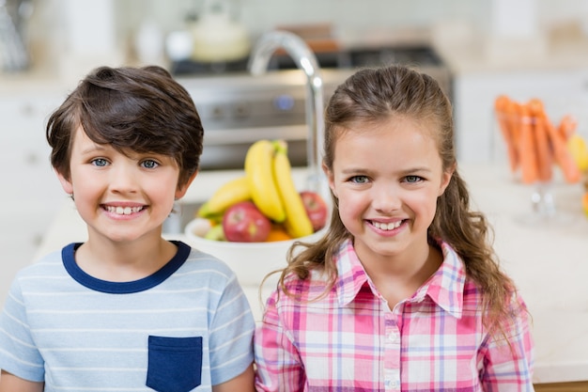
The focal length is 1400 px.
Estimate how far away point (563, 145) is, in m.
2.244
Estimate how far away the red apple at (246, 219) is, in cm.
197.7
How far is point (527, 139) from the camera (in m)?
2.249
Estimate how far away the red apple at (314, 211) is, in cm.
205.6
